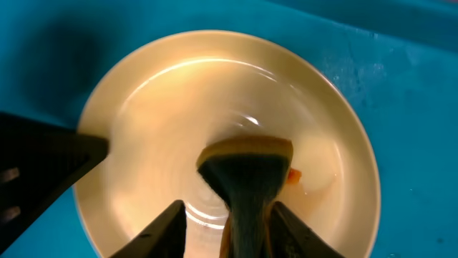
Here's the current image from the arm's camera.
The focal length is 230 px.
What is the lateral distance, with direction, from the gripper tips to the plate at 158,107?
Left by 45 mm
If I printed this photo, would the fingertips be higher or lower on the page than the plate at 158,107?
Lower
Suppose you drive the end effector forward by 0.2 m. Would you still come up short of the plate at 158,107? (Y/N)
N
